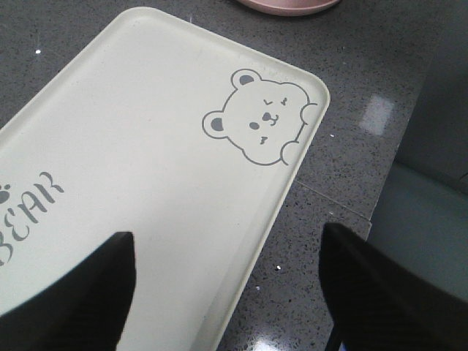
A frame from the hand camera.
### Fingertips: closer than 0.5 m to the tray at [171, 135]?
Yes.

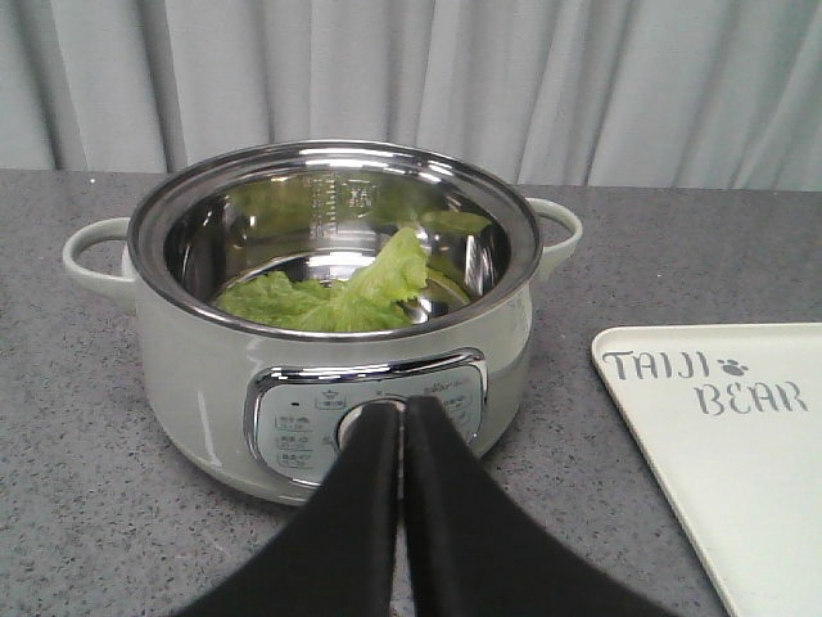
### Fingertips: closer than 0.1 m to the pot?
No.

